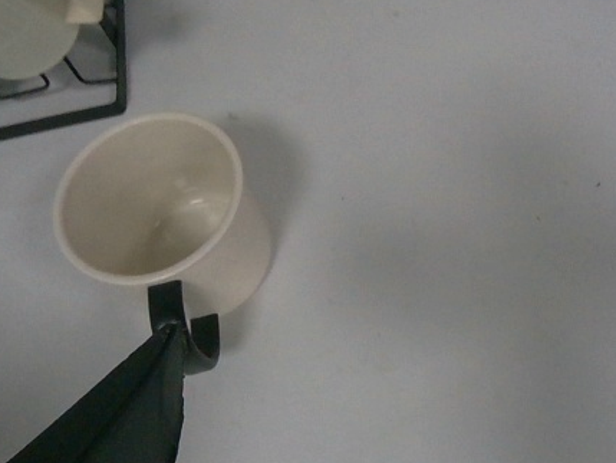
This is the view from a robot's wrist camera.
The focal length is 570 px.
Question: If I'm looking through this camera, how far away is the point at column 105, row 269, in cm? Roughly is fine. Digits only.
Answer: 29

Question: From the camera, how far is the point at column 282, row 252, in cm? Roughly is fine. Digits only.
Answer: 35

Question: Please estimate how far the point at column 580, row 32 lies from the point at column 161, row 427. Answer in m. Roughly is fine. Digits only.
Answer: 0.41

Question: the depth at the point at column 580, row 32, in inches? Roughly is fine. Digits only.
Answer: 15

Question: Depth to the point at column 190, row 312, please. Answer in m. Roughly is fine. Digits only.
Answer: 0.30

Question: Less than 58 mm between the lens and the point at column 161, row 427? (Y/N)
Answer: N.

